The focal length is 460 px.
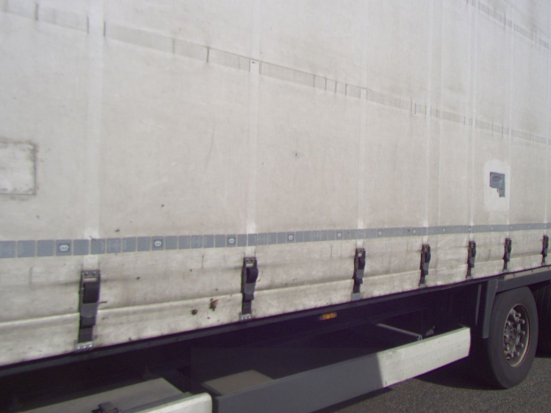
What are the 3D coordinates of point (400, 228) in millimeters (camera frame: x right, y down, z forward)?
(824, 141, 2981)

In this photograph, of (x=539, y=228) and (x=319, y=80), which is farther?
(x=539, y=228)

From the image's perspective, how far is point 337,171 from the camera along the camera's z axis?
2.38 m

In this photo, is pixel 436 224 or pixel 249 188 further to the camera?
pixel 436 224

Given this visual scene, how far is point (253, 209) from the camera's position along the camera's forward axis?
193 centimetres

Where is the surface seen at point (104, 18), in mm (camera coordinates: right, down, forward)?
(-604, -642, 1674)

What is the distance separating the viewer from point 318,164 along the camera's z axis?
230 cm

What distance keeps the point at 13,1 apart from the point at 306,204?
4.36 ft

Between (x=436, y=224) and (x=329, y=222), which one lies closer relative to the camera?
(x=329, y=222)

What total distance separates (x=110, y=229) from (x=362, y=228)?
145 cm

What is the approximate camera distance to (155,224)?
5.55 feet

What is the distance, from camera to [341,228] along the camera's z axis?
2433 mm

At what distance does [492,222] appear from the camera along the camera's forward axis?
327cm

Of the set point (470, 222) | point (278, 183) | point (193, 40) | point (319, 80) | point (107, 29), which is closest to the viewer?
point (107, 29)

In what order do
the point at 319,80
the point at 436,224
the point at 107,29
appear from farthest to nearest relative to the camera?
the point at 436,224 > the point at 319,80 > the point at 107,29

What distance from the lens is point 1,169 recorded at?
4.93 feet

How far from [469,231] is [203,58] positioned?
91.9 inches

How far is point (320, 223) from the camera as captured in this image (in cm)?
223

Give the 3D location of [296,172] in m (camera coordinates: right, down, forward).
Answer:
(0.11, -0.16, 2.22)

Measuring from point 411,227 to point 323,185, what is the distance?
2.37 ft

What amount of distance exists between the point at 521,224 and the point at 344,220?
2.14 metres

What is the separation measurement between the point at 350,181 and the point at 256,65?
81cm

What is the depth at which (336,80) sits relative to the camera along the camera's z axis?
2.27 metres
